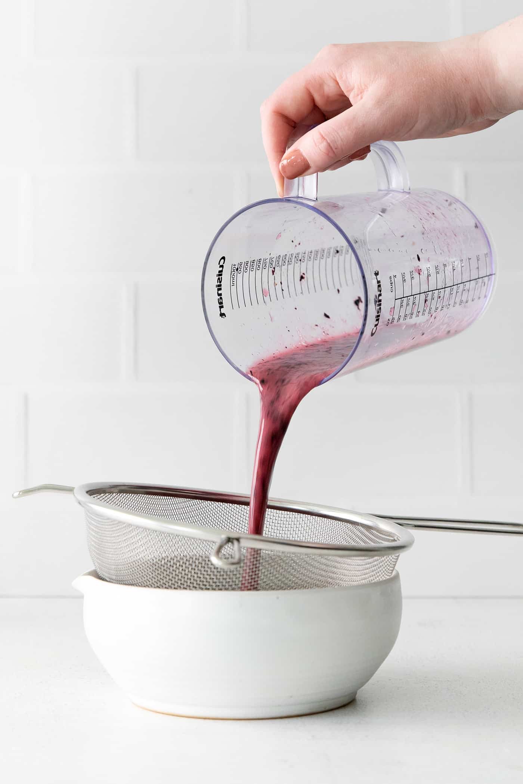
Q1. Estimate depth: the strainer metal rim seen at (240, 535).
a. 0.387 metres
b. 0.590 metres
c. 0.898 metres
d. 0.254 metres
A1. b.

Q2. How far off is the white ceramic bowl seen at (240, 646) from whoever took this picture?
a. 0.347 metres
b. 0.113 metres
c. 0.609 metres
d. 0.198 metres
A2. c.

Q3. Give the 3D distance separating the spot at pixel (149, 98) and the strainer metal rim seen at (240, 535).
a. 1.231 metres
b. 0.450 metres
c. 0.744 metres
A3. b.

